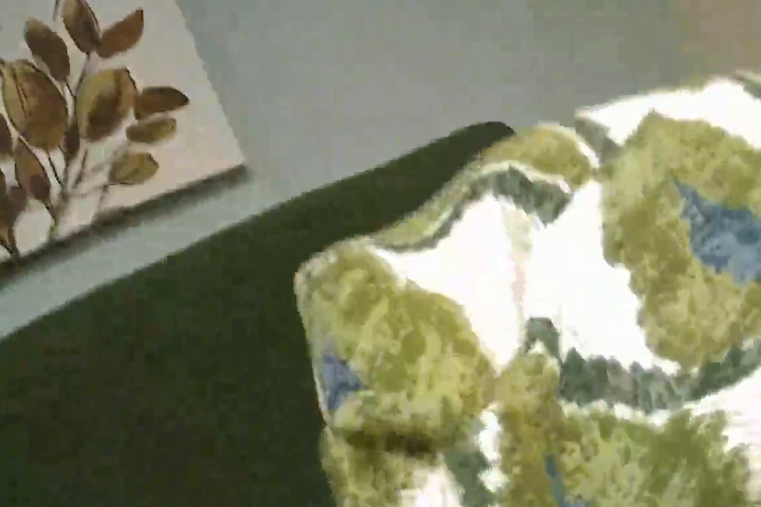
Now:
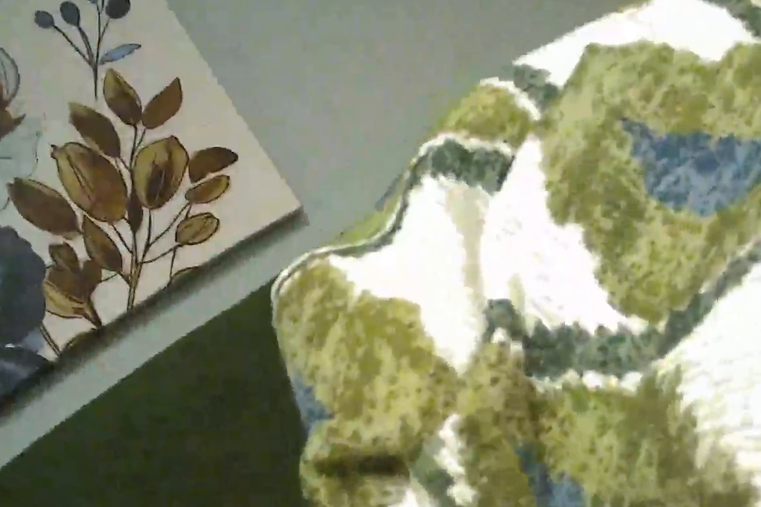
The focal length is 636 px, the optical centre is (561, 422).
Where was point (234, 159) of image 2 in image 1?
[184, 102]
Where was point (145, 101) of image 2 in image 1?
[103, 28]
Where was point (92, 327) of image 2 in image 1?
[8, 256]
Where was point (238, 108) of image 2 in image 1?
[200, 50]
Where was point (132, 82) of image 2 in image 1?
[94, 6]
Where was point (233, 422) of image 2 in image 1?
[149, 383]
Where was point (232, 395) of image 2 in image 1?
[151, 354]
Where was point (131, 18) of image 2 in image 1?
out of view
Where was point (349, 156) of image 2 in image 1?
[306, 117]
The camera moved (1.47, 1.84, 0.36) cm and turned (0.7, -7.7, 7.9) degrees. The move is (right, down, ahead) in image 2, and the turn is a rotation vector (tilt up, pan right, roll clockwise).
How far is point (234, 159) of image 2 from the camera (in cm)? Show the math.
Same point in image 1: (184, 102)
Lens distortion: too large to triangulate
Depth by eye ≈ 95.5 cm
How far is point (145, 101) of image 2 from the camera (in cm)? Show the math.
Same point in image 1: (103, 28)
Lens distortion: too large to triangulate
Depth by eye ≈ 87.5 cm
